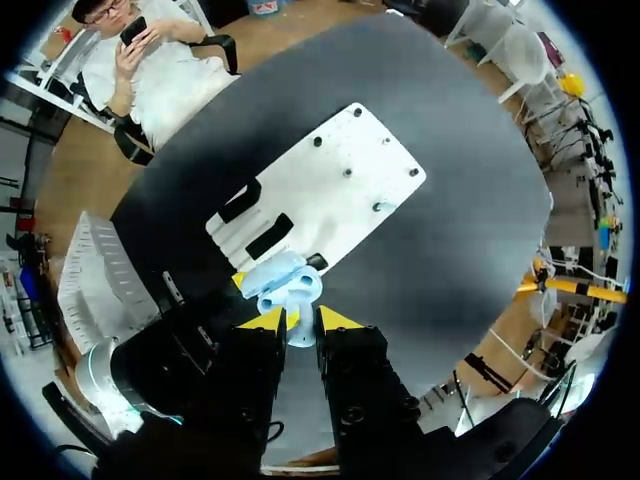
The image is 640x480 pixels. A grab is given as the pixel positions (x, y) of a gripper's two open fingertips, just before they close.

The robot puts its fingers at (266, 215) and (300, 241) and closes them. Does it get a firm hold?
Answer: Yes

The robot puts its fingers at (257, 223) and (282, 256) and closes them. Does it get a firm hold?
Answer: Yes

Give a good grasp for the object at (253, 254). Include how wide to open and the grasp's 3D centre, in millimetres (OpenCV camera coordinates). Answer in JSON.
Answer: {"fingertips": [[261, 225], [282, 250]], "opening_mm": 42, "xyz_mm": [-46, 6, 268]}

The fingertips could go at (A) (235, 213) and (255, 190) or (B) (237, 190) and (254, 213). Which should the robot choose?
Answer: B

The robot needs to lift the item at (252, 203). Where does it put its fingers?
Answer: [[235, 191], [253, 215]]

